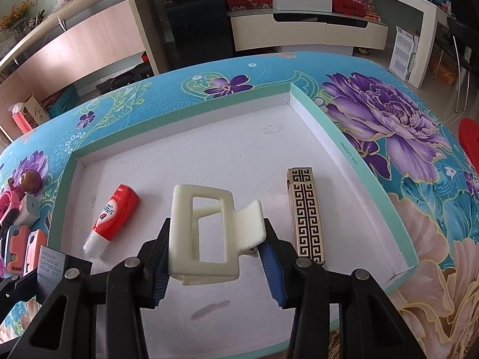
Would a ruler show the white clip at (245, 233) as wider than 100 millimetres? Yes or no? no
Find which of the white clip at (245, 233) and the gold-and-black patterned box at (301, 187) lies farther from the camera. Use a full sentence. Given the white clip at (245, 233) and the gold-and-black patterned box at (301, 187), the farther one from the lens is the gold-and-black patterned box.
